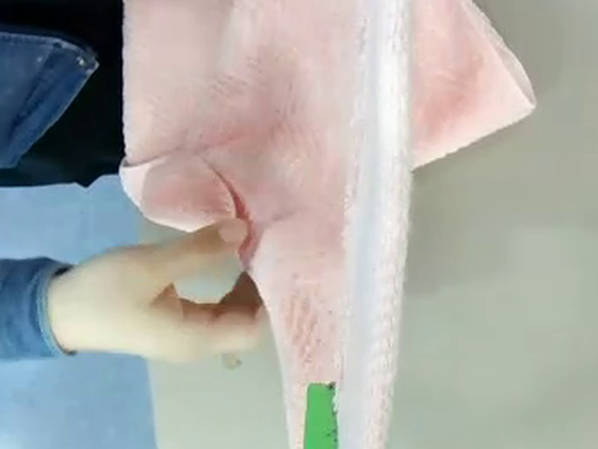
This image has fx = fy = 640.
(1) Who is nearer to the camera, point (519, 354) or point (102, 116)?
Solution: point (519, 354)
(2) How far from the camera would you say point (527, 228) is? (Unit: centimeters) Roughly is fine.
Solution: 47
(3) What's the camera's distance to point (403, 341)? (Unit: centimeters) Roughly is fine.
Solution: 53
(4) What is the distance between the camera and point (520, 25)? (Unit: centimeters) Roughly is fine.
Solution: 44
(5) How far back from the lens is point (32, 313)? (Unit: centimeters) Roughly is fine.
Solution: 39
